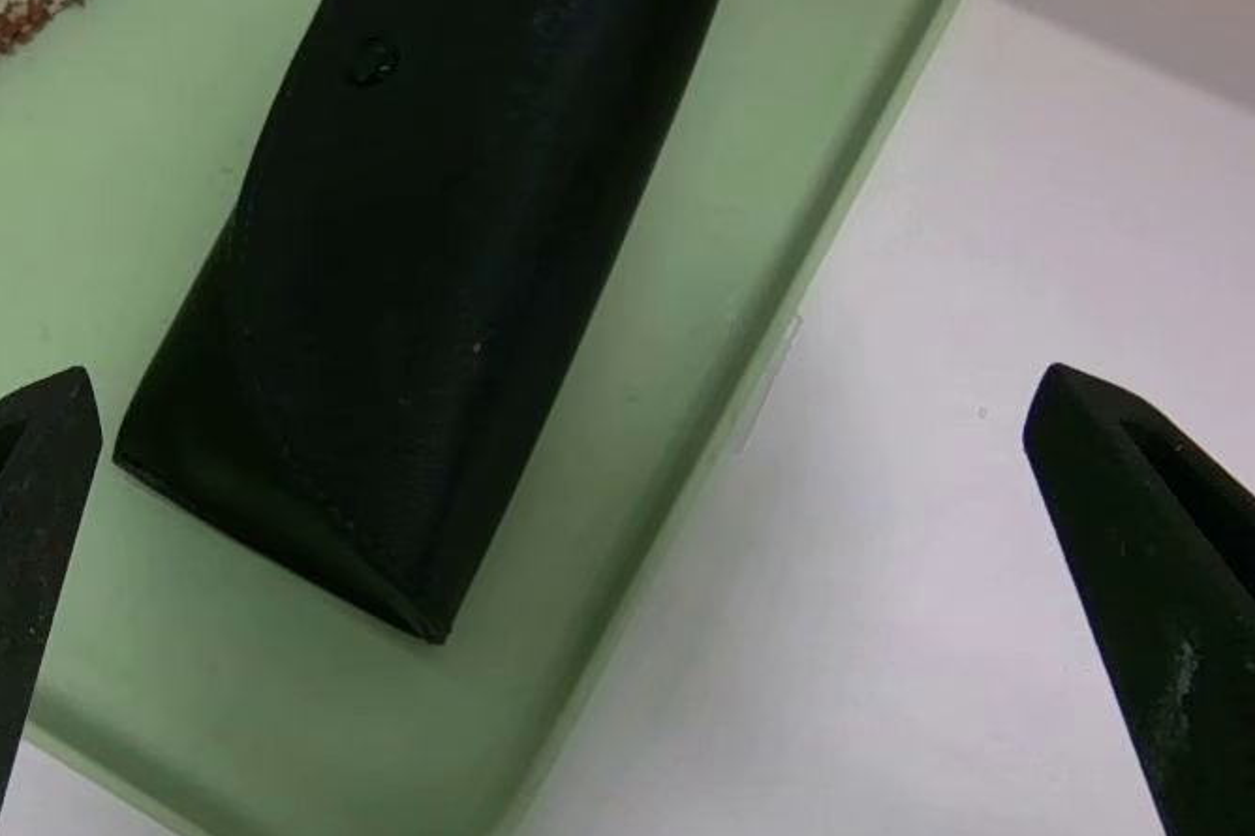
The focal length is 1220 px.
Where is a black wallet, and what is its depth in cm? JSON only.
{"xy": [356, 372], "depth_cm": 19.9}
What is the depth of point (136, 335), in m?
0.24
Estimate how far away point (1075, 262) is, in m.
0.24
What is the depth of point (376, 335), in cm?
20.0
